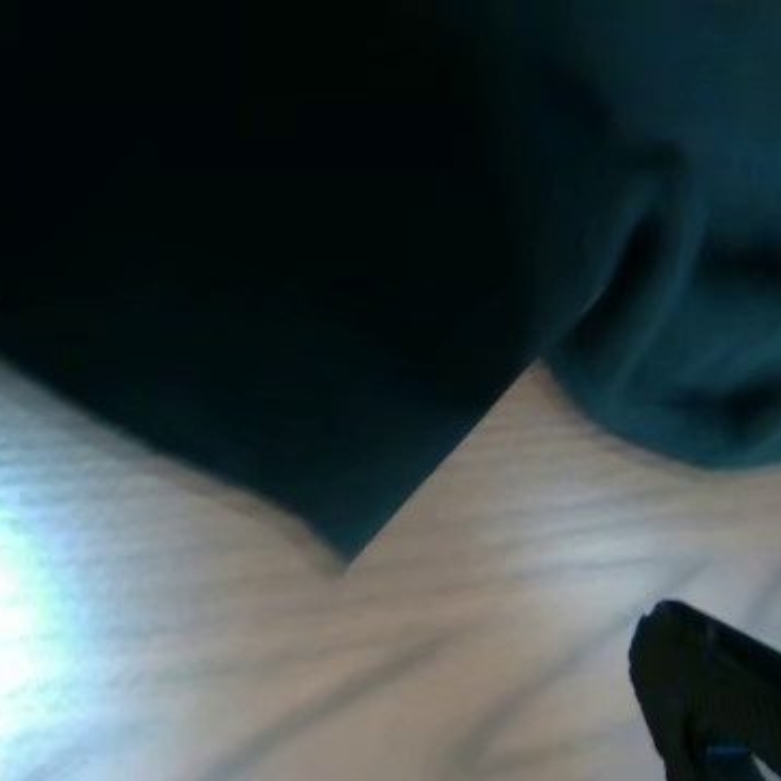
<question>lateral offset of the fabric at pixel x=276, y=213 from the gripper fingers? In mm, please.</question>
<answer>4 mm to the left</answer>
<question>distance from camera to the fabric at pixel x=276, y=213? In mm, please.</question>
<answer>123 mm</answer>
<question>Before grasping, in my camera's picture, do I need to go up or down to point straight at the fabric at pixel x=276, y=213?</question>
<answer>up</answer>
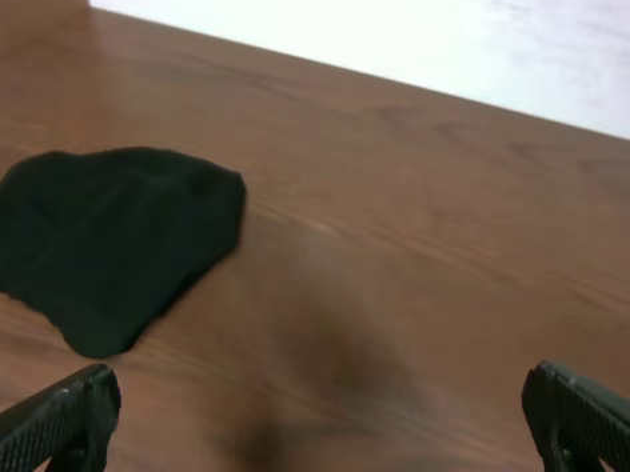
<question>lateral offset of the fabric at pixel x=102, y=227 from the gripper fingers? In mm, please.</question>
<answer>184 mm to the left</answer>
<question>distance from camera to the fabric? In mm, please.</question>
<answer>358 mm</answer>
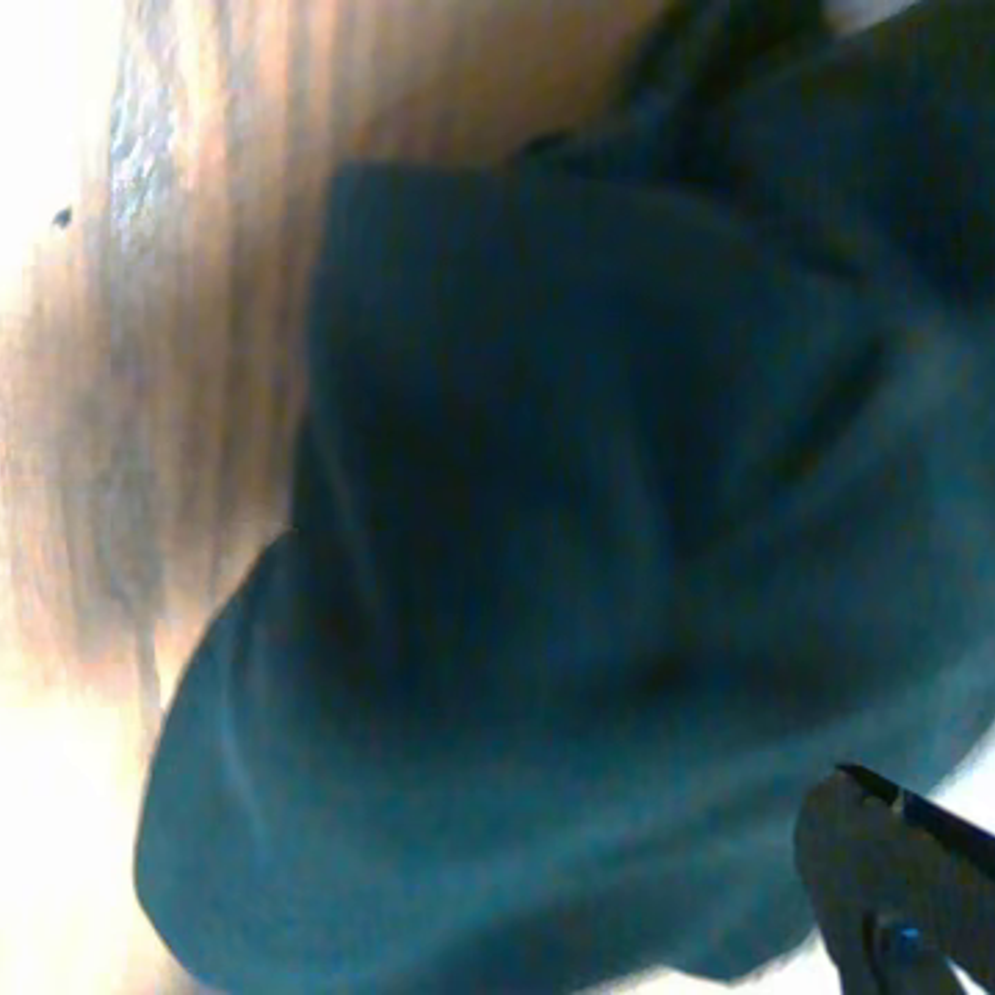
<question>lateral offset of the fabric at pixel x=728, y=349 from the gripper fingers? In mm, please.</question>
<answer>53 mm to the right</answer>
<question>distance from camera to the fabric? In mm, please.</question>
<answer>134 mm</answer>
